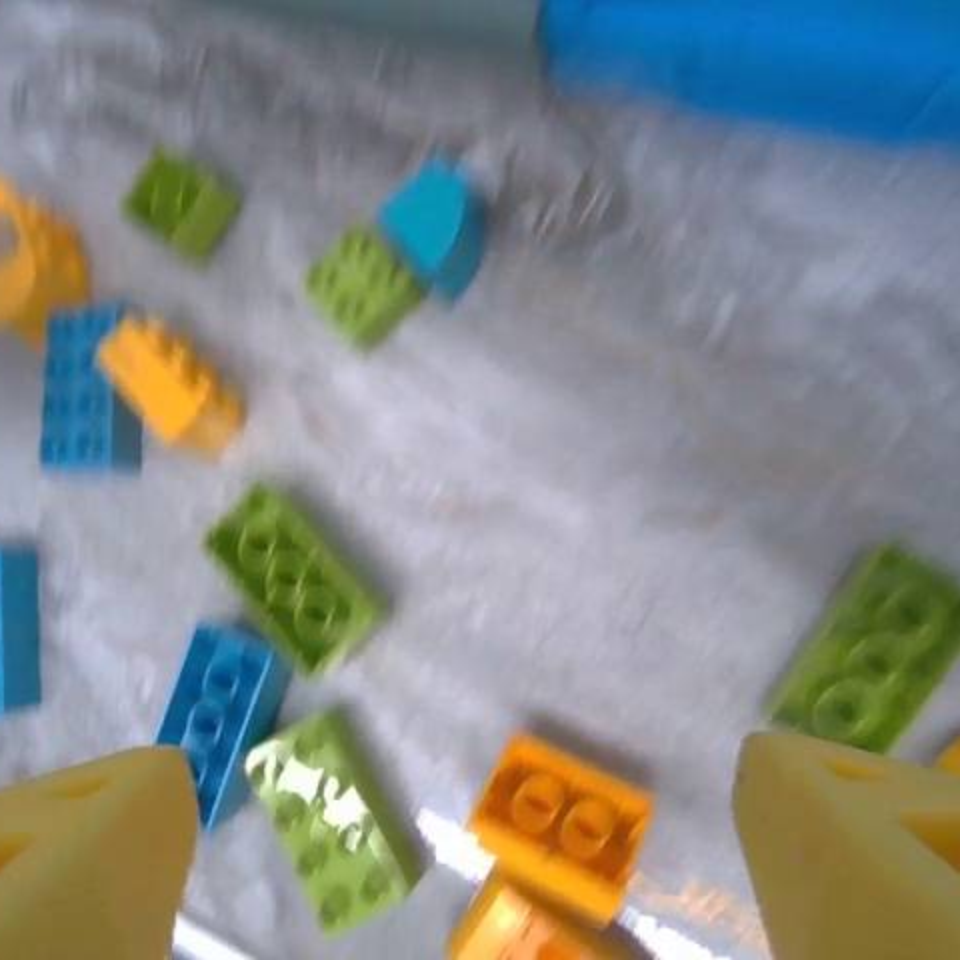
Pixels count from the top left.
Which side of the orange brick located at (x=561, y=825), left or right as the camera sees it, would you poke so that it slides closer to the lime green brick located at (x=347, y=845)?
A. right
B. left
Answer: A
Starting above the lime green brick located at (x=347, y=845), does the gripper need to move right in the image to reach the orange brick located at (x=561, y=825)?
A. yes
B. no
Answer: A
